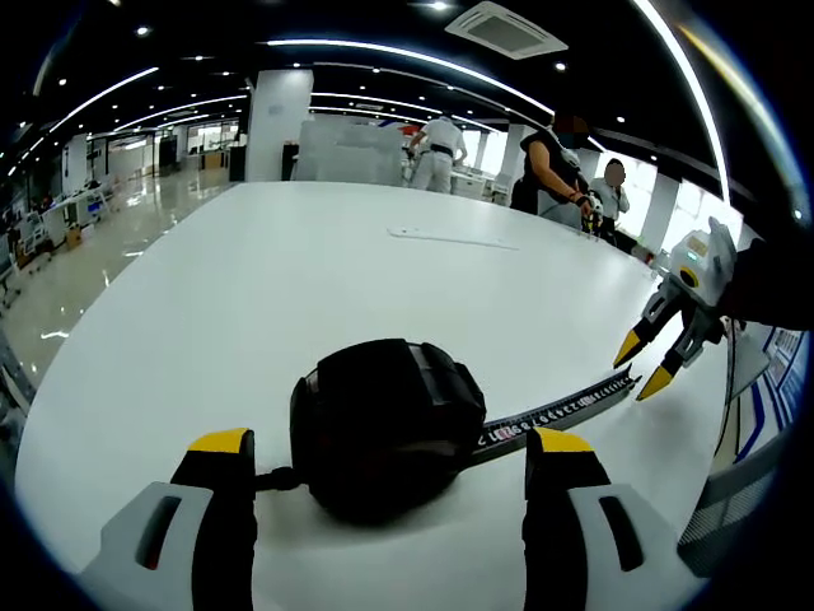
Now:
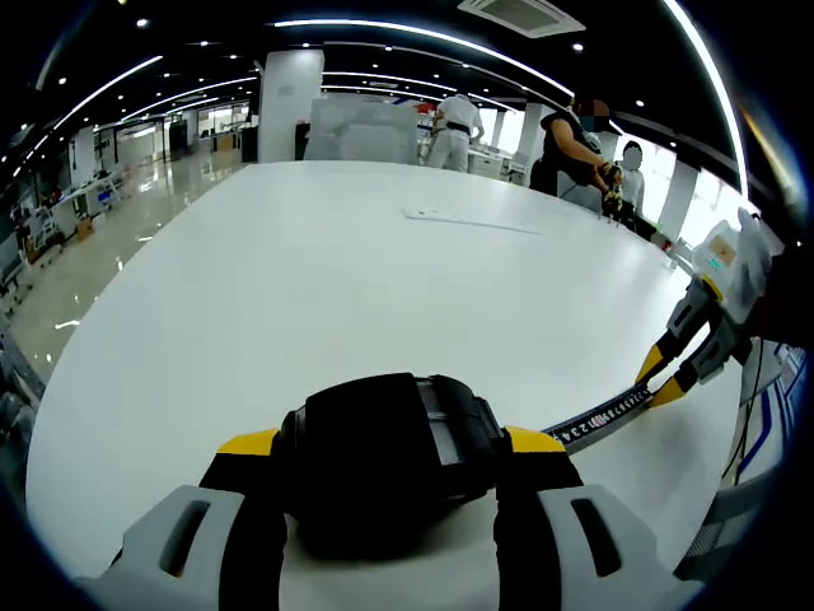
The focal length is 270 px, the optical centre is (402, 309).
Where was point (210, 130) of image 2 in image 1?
[199, 147]
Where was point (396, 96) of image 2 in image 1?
[381, 118]
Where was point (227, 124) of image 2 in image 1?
[215, 141]
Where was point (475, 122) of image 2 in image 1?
[458, 144]
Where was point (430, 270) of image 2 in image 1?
[416, 282]
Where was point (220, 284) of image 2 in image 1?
[217, 292]
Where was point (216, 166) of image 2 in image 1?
[204, 184]
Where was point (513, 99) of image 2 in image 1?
[496, 121]
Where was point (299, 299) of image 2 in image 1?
[294, 306]
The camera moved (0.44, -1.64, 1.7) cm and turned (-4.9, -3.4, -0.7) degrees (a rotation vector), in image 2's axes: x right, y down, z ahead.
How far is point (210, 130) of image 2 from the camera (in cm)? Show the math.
Same point in image 1: (199, 147)
Lens distortion: too large to triangulate
Estimated depth ≈ 349.9 cm
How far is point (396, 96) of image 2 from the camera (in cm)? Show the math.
Same point in image 1: (381, 118)
Lens distortion: too large to triangulate
Estimated depth ≈ 524.2 cm
